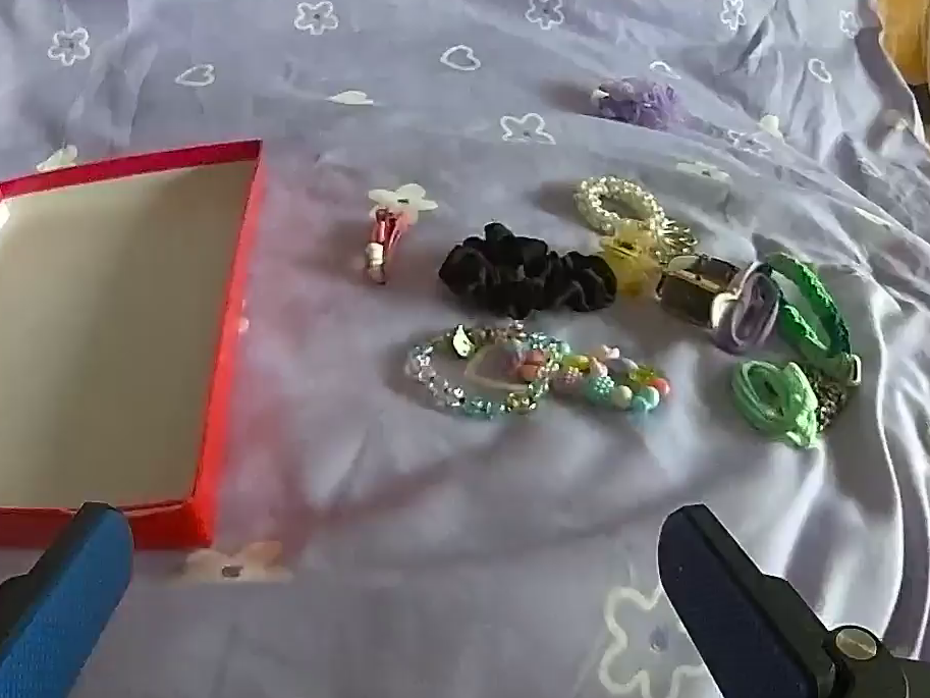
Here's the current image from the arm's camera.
what depth is the shallow red box at
0.279 meters
how big is the black scrunchie lengthwise
0.084 meters
From the shallow red box at (x=49, y=365), how far is the black scrunchie at (x=507, y=273)?
0.234 meters
How far is the black scrunchie from where the picture was taken?
0.308 meters
